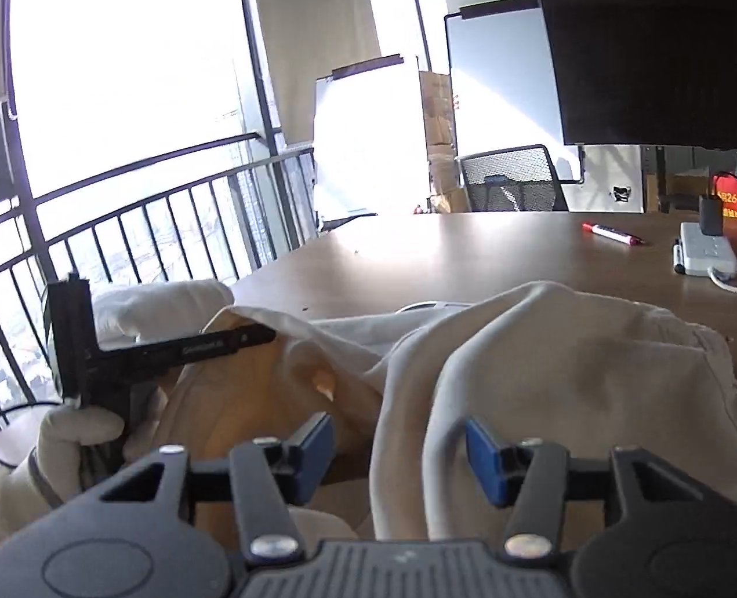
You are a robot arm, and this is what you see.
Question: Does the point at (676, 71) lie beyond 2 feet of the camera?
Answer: yes

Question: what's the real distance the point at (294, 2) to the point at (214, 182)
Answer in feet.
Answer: 4.6 feet

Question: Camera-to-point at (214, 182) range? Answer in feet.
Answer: 7.3 feet

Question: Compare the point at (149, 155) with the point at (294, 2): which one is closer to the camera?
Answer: the point at (149, 155)

